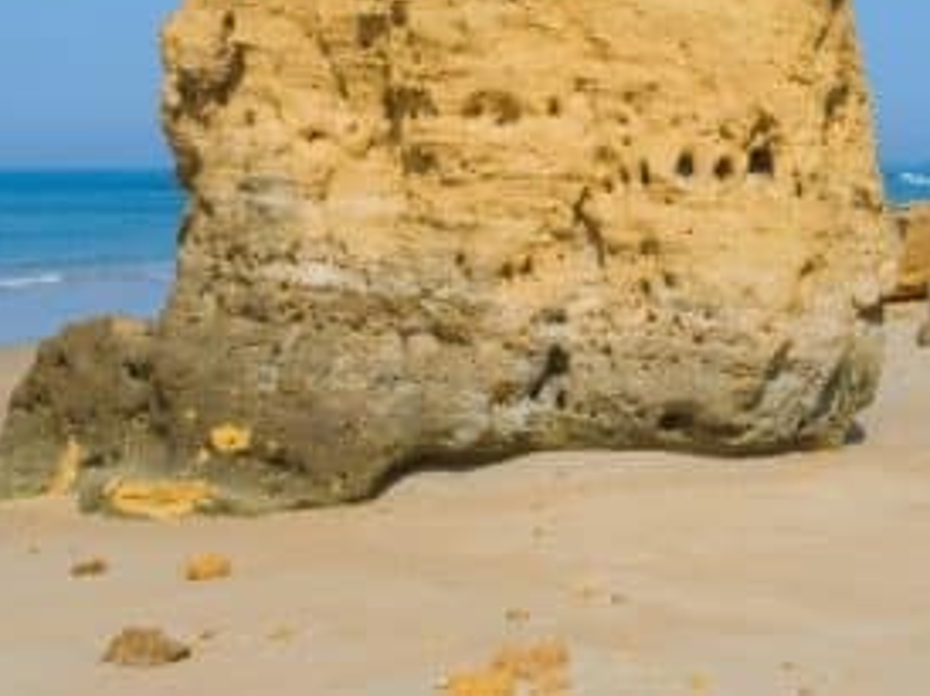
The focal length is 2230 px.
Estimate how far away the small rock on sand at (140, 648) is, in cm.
581.2
